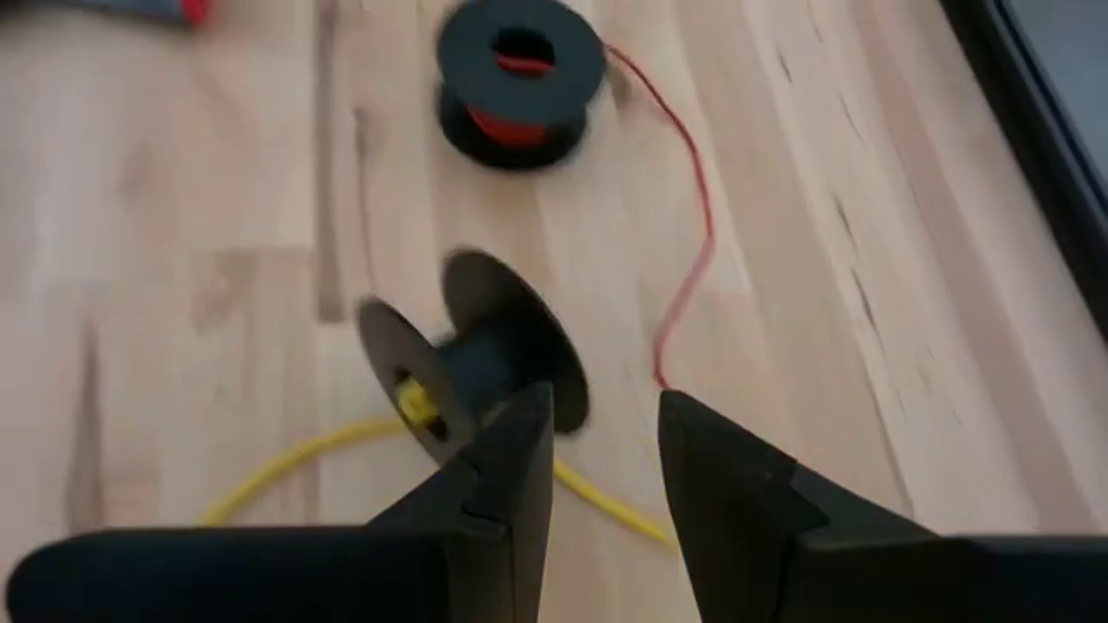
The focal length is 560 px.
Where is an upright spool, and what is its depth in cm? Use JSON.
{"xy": [516, 78], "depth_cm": 21.0}
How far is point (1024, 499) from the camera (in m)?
0.23
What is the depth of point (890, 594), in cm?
4.5
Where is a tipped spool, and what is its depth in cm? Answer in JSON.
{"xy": [468, 362], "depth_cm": 14.7}
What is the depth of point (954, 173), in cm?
29.0
